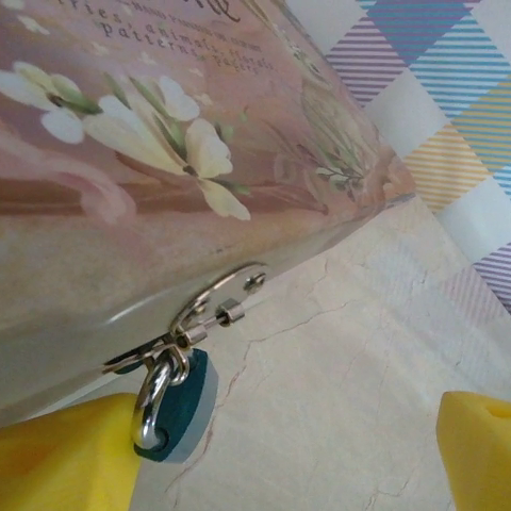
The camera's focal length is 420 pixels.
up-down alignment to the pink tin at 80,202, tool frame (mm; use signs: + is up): +53
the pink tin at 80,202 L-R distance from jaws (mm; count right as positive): -30
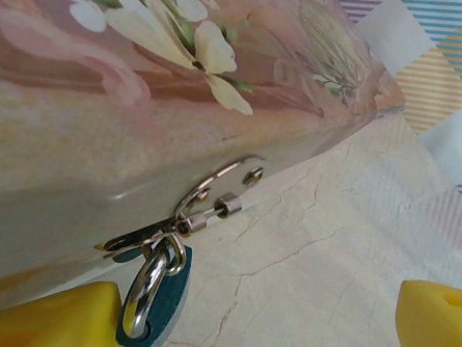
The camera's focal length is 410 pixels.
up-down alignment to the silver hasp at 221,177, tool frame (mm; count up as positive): +29
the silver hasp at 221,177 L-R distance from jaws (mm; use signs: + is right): -8
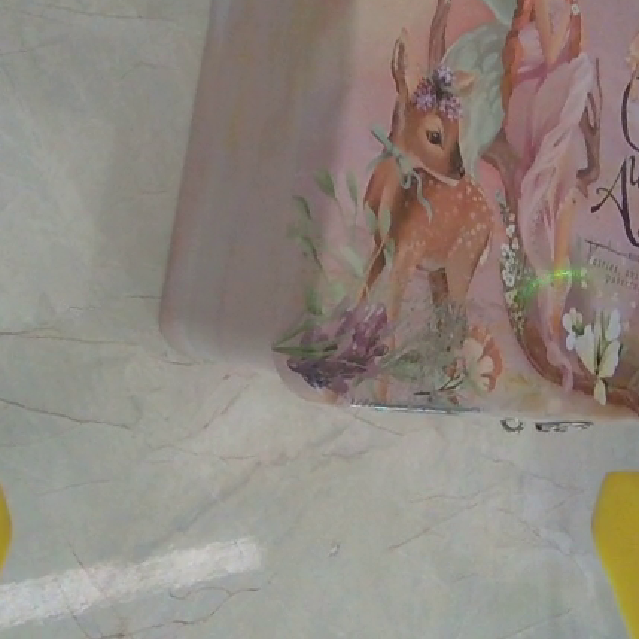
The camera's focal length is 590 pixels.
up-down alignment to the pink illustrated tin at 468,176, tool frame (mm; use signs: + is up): +30
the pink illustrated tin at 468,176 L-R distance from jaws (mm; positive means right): +45
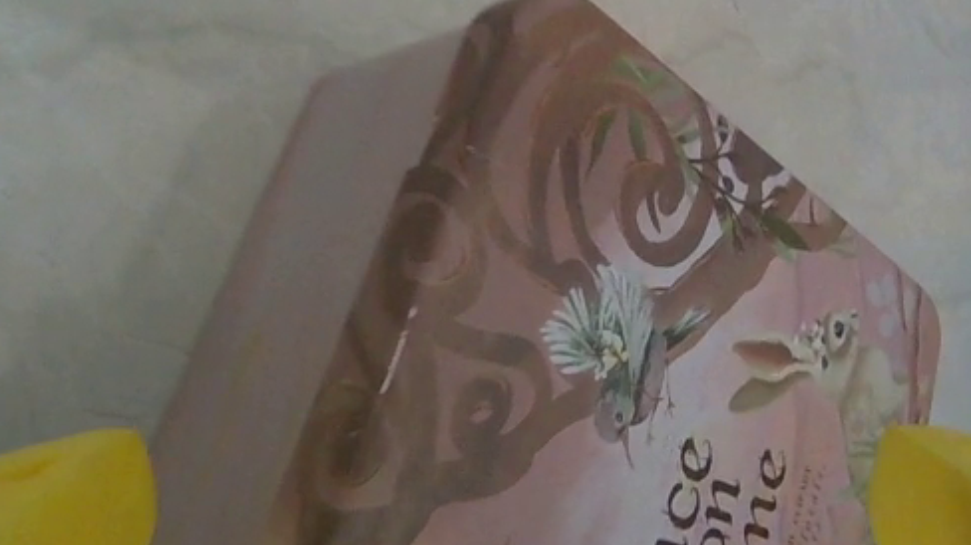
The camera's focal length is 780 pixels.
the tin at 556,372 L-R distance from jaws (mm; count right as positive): +8
